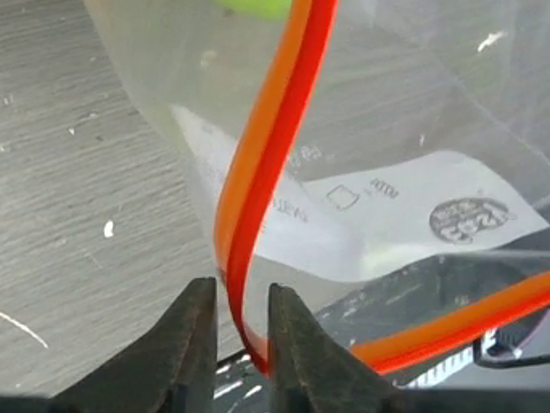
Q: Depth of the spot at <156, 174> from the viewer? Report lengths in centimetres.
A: 34.3 cm
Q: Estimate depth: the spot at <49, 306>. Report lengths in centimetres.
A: 32.8 cm
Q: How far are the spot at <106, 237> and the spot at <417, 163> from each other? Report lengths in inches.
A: 9.0 in
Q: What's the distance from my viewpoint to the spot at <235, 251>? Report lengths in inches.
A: 5.6 in
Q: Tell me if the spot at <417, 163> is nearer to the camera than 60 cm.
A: Yes
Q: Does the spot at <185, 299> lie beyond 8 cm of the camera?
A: Yes
